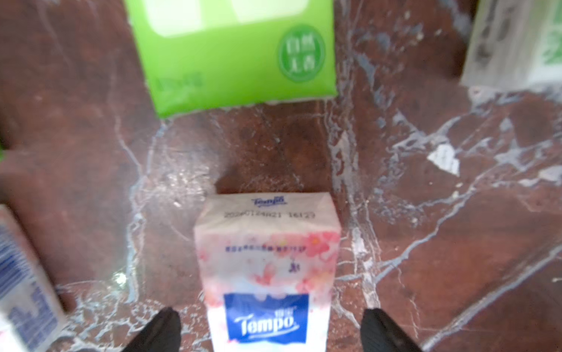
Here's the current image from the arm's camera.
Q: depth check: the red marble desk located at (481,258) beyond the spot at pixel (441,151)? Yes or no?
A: Yes.
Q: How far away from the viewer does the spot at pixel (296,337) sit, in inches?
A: About 4.2 in.
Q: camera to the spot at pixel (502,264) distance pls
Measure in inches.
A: About 5.2 in.
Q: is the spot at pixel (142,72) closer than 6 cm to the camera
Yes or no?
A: No.
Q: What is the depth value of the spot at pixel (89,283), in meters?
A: About 0.135 m.
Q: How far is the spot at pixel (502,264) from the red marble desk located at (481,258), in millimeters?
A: About 12 mm.
